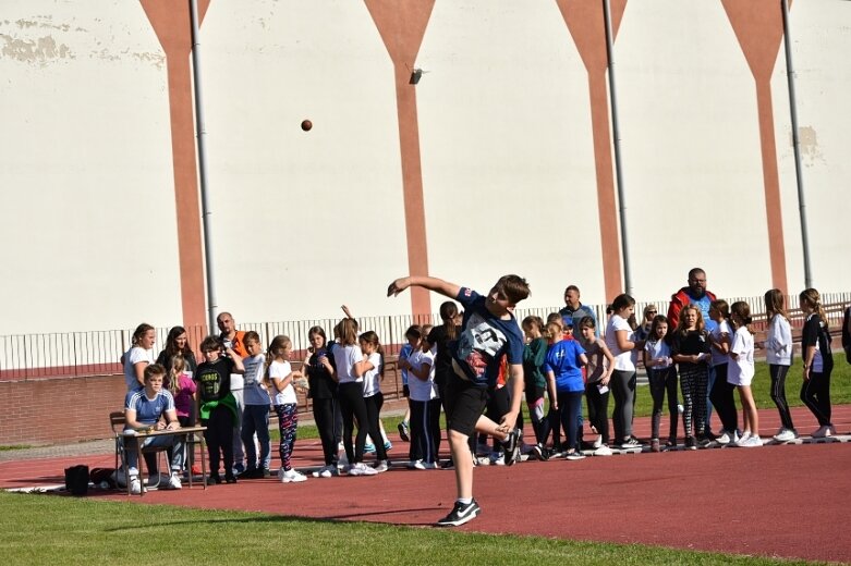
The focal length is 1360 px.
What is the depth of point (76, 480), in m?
15.24
